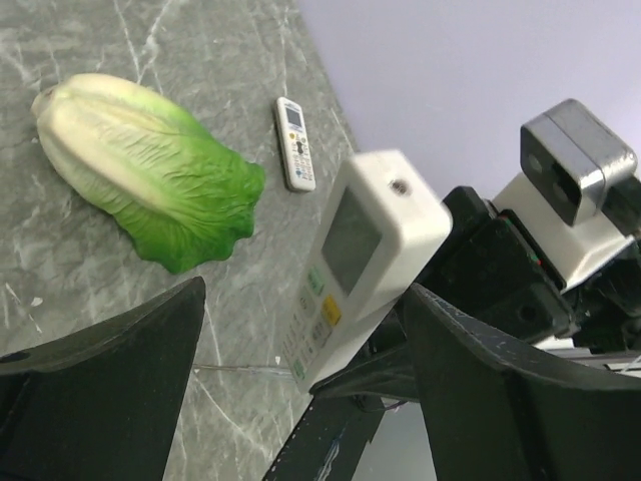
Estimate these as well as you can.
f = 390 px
Prompt: Quick check: width of the pale-stemmed green toy cabbage located at (x=130, y=149)?
Response: Roughly 10.1 centimeters.

Prompt: Please, the length of the white remote control located at (x=298, y=170)?
Response: Roughly 13.3 centimeters.

Prompt: What is the Euclidean distance between the white remote control located at (x=298, y=170) and the pale-stemmed green toy cabbage located at (x=130, y=149)?
Response: Roughly 27.6 centimeters.

Prompt: Report the depth value at the white remote control located at (x=298, y=170).
Response: Roughly 52.3 centimeters.

